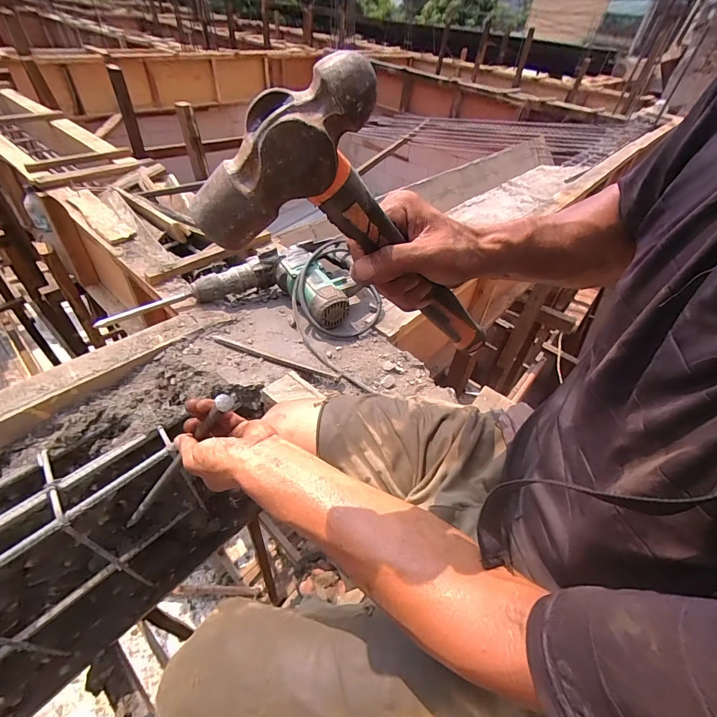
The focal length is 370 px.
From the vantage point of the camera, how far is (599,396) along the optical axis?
0.874 feet

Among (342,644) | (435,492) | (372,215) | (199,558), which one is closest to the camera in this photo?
(372,215)

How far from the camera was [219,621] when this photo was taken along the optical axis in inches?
14.80

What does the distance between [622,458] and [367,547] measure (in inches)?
7.33

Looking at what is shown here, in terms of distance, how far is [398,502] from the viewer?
1.021ft

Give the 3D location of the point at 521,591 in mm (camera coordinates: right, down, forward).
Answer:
(111, 159, 251)

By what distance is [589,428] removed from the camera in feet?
0.907

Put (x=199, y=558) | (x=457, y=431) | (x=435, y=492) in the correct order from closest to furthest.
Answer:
(x=435, y=492) < (x=457, y=431) < (x=199, y=558)

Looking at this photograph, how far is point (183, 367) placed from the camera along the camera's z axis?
66.6 cm

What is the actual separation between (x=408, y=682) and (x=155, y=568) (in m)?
0.589

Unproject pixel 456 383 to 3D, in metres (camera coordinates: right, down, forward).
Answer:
(0.301, 0.075, 1.127)

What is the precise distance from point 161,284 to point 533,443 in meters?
0.793

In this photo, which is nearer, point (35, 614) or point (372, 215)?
point (372, 215)

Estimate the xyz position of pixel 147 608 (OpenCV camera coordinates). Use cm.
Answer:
(-41.2, 48.8, 71.9)

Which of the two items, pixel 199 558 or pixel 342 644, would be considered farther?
pixel 199 558

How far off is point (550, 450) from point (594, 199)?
257 mm

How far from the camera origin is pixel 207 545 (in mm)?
798

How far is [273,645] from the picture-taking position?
13.69 inches

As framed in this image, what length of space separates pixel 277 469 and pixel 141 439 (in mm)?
381

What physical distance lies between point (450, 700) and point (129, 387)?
2.058 feet

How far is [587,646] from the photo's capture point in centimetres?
18.0

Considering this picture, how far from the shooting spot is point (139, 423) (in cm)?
60.4

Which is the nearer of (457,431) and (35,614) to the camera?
(457,431)
